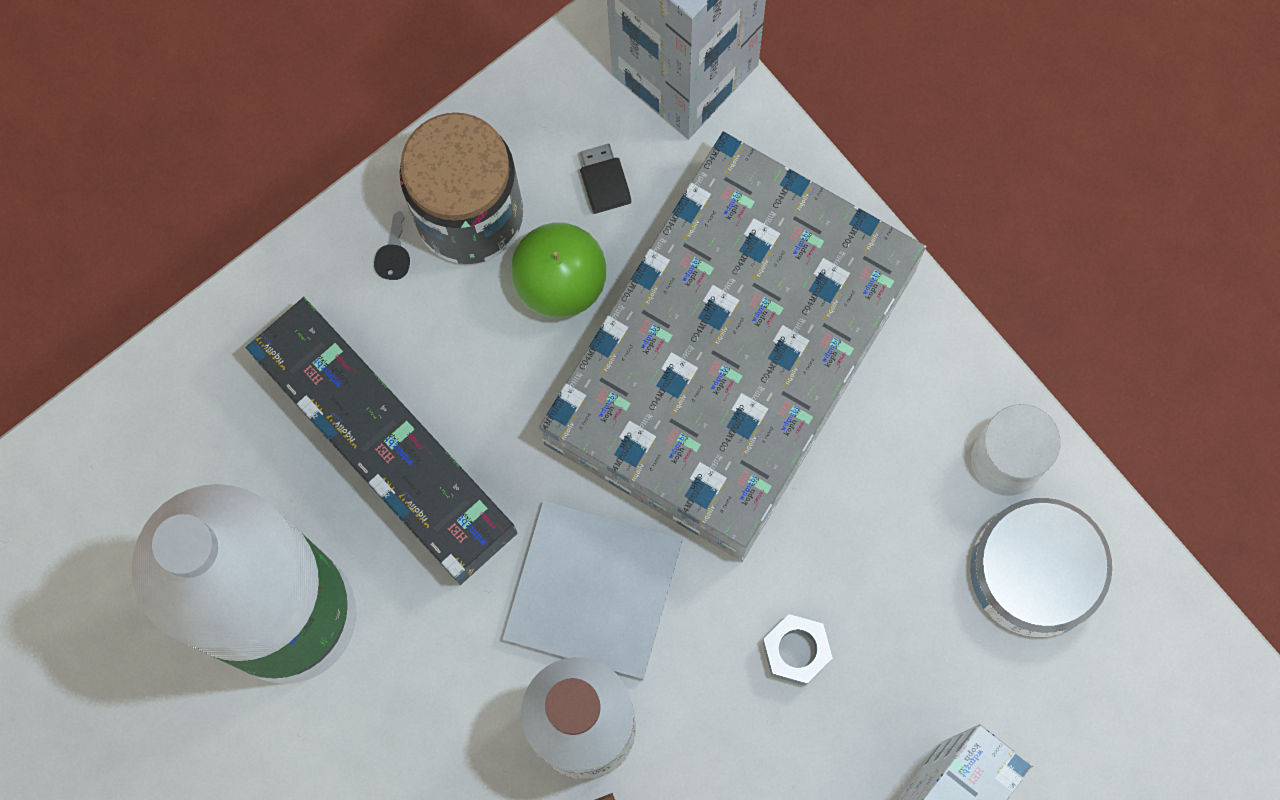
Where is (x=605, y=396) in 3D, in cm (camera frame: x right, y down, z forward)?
(-2.1, -0.2, 136.0)

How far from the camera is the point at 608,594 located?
1.386 metres

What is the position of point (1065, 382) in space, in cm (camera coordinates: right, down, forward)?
(44.3, -1.8, 227.6)

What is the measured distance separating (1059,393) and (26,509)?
1201 mm

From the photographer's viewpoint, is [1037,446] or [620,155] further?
[620,155]

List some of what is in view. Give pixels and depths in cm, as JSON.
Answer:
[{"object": "cylinder", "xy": [1015, 449], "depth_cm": 134.7}, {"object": "box", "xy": [382, 440], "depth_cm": 137.8}]

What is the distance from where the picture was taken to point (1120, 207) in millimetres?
2315

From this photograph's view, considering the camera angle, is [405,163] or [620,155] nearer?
[405,163]

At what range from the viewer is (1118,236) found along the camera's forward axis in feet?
7.573

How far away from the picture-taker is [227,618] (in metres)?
1.142

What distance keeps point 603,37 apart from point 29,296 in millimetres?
1048

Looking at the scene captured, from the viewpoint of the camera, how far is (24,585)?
140.2 centimetres

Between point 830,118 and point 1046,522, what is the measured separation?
3.427 ft

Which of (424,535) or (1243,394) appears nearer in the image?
(424,535)

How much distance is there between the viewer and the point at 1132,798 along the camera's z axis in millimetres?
1365

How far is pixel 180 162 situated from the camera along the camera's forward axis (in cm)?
233.8

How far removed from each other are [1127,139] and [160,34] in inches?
41.23

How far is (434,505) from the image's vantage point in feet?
4.493
